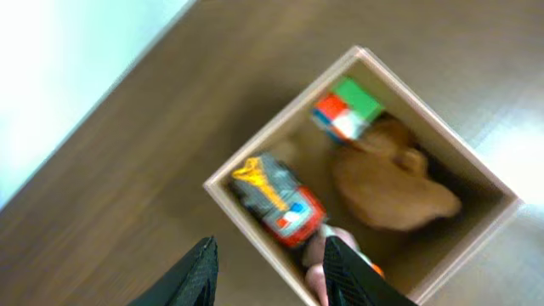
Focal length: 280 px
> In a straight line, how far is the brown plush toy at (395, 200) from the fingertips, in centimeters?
19.4 centimeters.
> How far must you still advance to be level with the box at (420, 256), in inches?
4.9 inches.
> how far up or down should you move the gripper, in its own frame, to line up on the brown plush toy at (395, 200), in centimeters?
Down 7.7 centimeters.
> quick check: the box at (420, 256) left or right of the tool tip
Right.
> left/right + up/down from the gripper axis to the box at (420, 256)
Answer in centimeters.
Right 14.4 centimeters / down 13.4 centimeters.
